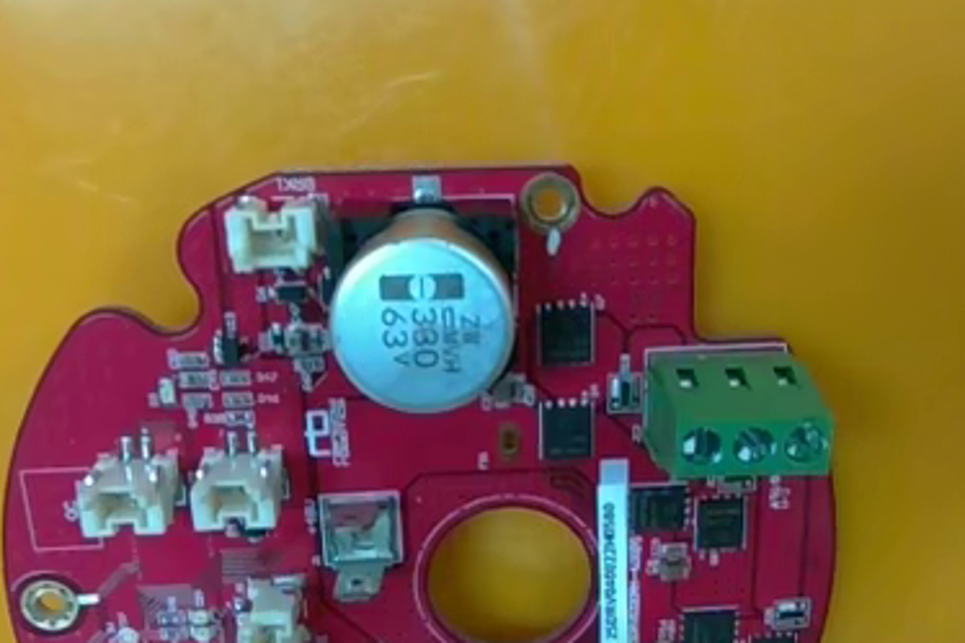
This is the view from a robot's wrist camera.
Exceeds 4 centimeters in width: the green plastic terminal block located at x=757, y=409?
nope

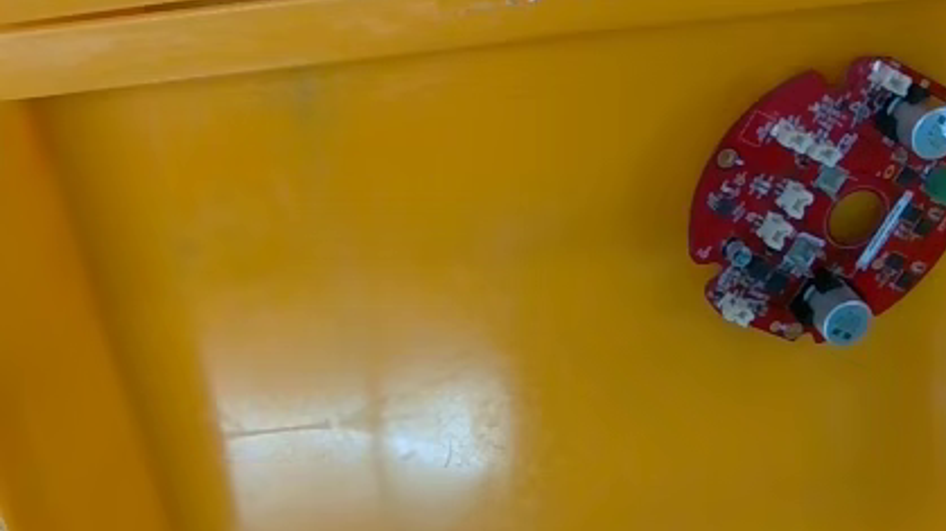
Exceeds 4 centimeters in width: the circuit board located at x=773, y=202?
yep

